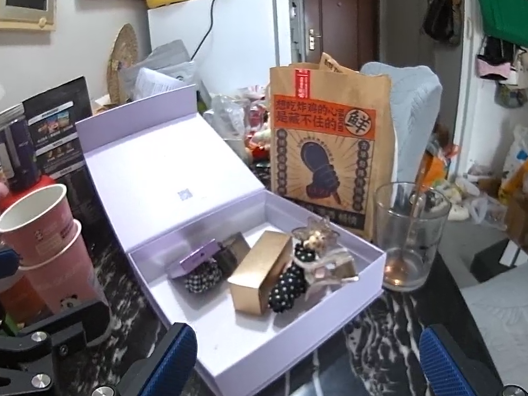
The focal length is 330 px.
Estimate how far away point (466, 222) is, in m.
1.774
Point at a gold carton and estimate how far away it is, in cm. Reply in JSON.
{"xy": [255, 277], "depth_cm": 33.2}
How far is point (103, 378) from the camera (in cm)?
27.2
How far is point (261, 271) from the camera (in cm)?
33.9
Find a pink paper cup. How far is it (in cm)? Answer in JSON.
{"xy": [35, 224], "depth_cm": 20.8}
